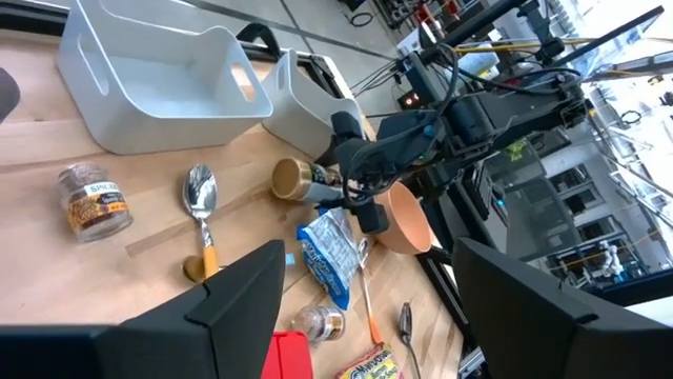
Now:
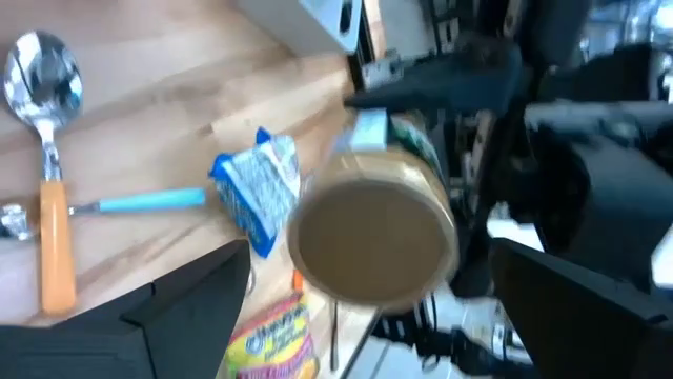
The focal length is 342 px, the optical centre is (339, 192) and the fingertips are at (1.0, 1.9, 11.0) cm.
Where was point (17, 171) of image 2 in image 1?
[189, 243]
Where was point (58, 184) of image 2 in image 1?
[211, 249]
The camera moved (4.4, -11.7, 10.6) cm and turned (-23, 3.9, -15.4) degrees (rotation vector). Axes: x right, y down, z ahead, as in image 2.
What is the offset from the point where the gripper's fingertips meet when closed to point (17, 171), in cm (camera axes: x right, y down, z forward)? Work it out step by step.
In image 1: (189, 243)
Lens distortion: small
Corrected for the turn = (189, 243) rotated by (23, -3.9, 15.4) degrees = (163, 55)
Parallax in x = 163 − 17 = 146 px
Pixels from centre = 163 − 339 = -176 px
Depth = (focal length × move right − pixels from centre × move ahead) ÷ parallax = (342 × 4.4 − (-176) × 10.6) ÷ 146 = (1504.8 − (-1865.6)) ÷ 146 = 3370.4 ÷ 146 = 23.1 cm
Right of the camera ≈ -22.1 cm
Down from the camera ≈ -1.5 cm
From the fingertips = (right, down, depth) − fingertips = (-22.1, -1.5, 23.1) − (1.0, 1.9, 11.0) = (-23.1, -3.4, 12.1) cm
If I closed now, would that point be between the fingertips? no
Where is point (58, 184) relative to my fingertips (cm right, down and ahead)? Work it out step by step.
In image 1: (211, 249)
Lens distortion: small
Corrected for the turn = (211, 249) rotated by (23, -3.9, 15.4) degrees = (186, 68)
Parallax in x = 186 − 58 = 128 px
Pixels from centre = 186 − 339 = -153 px
Depth = (focal length × move right − pixels from centre × move ahead) ÷ parallax = (342 × 4.4 − (-153) × 10.6) ÷ 128 = (1504.8 − (-1621.8)) ÷ 128 = 3126.6 ÷ 128 = 24.4 cm
Right of the camera ≈ -20.3 cm
Down from the camera ≈ -0.6 cm
From the fingertips = (right, down, depth) − fingertips = (-20.3, -0.6, 24.4) − (1.0, 1.9, 11.0) = (-21.3, -2.5, 13.4) cm
If I closed now, would that point be between the fingertips? no
